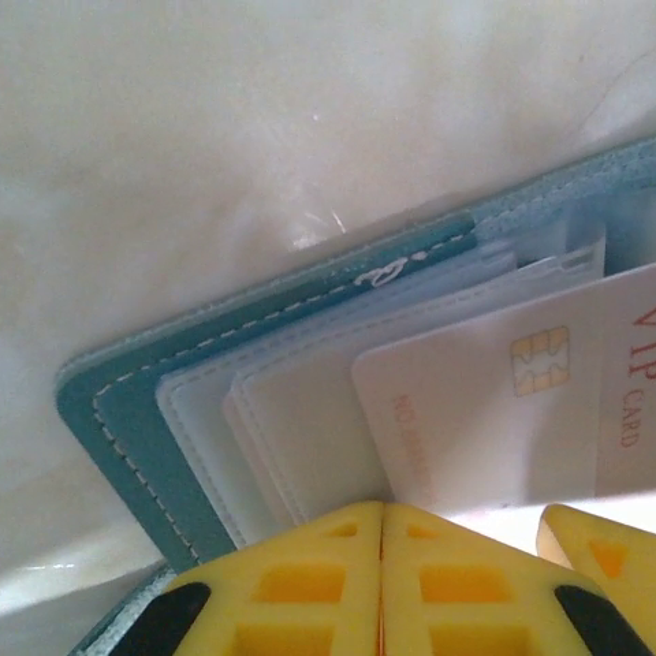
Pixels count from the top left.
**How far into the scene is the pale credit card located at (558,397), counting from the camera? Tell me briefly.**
Roughly 85 mm from the viewpoint.

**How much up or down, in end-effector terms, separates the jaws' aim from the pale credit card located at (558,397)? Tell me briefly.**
Approximately 25 mm up.

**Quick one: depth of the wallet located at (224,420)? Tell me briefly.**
72 mm from the camera.

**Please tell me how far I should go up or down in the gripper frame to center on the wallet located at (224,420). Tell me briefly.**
I'd say 30 mm up.

